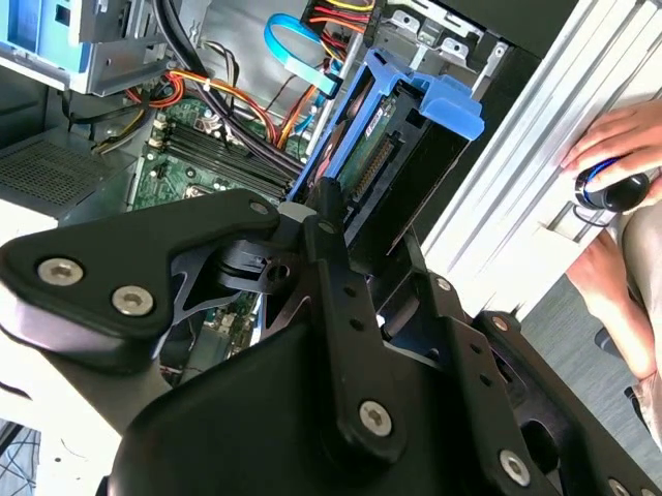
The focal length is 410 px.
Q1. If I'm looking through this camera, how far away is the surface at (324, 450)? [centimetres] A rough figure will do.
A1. That's 6 cm.

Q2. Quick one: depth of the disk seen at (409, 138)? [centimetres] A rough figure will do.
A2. 13 cm from the camera.

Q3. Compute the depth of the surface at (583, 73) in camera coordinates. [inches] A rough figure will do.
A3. 16 in, roughly.

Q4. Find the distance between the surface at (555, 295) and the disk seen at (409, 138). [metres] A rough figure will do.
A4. approx 1.72 m

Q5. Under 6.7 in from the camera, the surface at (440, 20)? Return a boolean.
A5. False

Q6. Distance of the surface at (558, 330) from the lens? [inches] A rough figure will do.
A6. Its depth is about 66 in.

